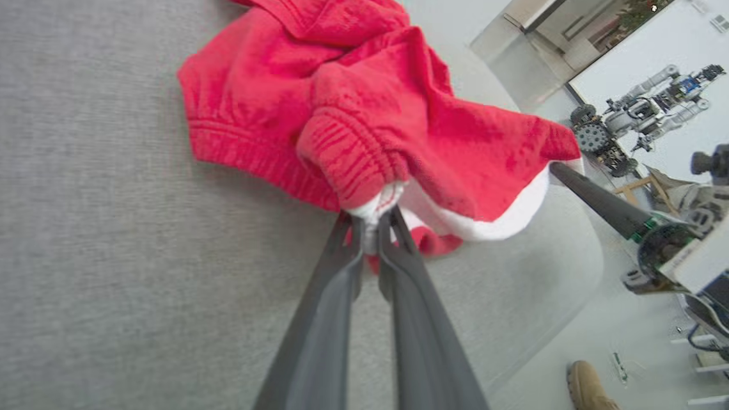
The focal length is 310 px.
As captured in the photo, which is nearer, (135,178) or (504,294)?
(135,178)

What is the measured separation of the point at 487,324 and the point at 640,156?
3.267 meters

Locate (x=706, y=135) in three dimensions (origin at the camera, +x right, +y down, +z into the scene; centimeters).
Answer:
(263.7, -53.3, 227.7)

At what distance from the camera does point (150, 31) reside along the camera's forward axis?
0.165 m

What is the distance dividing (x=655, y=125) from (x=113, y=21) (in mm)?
3330

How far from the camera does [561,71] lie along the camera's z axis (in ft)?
12.680

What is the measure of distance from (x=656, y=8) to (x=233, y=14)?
16.128 feet

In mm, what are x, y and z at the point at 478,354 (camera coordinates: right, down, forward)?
(81, 106, 225)

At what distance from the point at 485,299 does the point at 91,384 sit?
0.237 metres

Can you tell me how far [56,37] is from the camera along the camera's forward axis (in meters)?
0.134

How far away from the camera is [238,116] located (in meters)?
0.140

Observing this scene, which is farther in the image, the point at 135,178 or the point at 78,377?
the point at 135,178

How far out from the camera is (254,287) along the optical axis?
0.144m

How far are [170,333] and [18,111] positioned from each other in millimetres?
108

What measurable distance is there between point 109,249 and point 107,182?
2.9 cm

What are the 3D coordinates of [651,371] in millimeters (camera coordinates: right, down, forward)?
(1114, 649, 1188)

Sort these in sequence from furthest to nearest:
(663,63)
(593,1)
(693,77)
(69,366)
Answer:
1. (593,1)
2. (663,63)
3. (693,77)
4. (69,366)

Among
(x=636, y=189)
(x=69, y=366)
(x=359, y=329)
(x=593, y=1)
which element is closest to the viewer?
(x=69, y=366)

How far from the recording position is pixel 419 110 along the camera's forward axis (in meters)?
0.216

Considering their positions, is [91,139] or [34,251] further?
[91,139]

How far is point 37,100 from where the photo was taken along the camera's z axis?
0.391 ft

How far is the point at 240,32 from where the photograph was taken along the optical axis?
163 mm

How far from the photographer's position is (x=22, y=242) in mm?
101
